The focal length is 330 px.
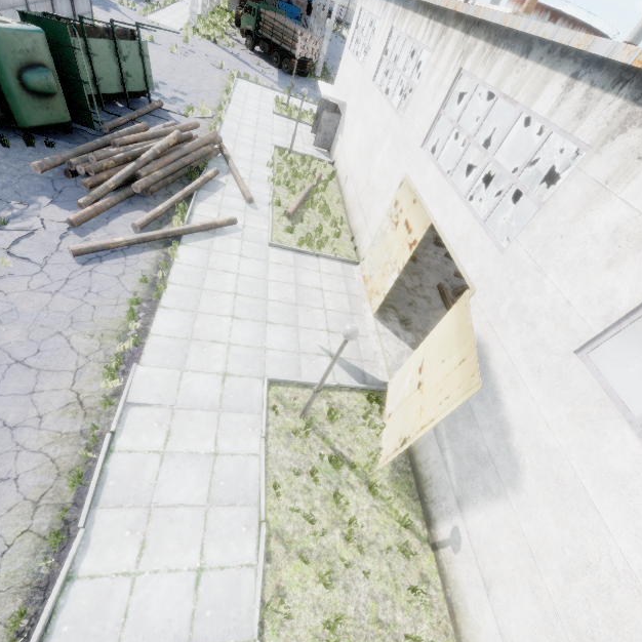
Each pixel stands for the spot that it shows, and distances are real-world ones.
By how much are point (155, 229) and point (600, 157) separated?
11771mm

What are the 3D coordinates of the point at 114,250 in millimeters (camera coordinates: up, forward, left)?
(2135, 10056, 6293)

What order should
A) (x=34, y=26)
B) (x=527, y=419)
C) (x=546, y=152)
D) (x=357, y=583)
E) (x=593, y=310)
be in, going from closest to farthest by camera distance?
1. (x=593, y=310)
2. (x=527, y=419)
3. (x=357, y=583)
4. (x=34, y=26)
5. (x=546, y=152)

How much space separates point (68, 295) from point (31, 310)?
2.70 ft

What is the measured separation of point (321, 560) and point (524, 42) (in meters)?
11.2

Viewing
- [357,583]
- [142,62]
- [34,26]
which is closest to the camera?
[357,583]

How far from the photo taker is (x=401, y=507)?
24.7 ft

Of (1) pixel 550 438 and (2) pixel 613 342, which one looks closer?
(1) pixel 550 438

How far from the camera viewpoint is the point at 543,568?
4.85 meters

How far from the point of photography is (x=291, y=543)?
6.30 m

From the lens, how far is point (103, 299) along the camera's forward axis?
876 centimetres

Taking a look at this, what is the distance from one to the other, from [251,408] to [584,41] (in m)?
9.12

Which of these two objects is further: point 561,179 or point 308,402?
point 561,179

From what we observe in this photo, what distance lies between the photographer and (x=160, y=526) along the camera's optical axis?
5.94m

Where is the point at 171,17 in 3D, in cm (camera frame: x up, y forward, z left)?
(3048, 3334, 1501)

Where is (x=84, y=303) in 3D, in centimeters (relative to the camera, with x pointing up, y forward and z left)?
(46, 853, 611)

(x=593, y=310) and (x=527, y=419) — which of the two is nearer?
(x=593, y=310)

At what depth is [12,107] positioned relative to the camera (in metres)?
11.4

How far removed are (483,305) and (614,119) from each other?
135 inches

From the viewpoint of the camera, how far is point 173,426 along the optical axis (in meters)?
7.18

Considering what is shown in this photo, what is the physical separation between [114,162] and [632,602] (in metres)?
16.2

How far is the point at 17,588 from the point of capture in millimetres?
4933

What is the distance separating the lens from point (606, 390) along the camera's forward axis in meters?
4.46
